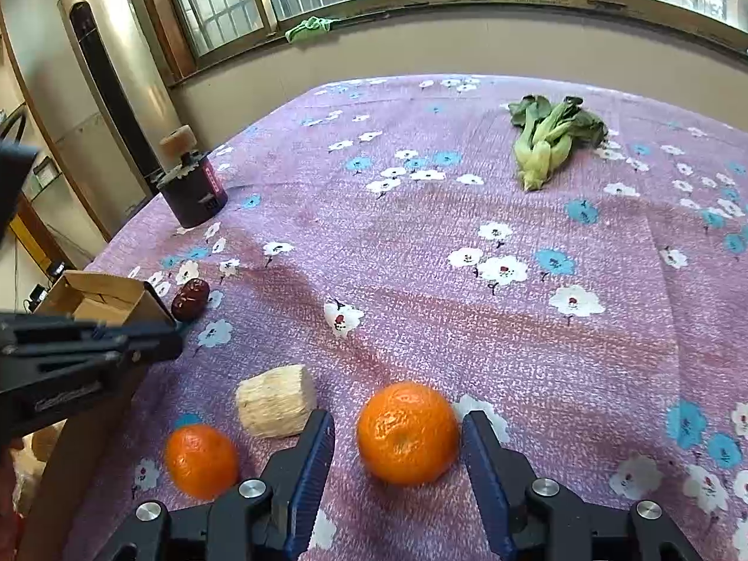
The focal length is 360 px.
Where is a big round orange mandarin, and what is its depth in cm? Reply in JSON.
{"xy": [407, 431], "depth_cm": 11.4}
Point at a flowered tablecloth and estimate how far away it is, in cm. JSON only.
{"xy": [592, 345], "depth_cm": 14.8}
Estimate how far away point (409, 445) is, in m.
0.113
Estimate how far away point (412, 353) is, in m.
0.163
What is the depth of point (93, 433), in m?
0.153
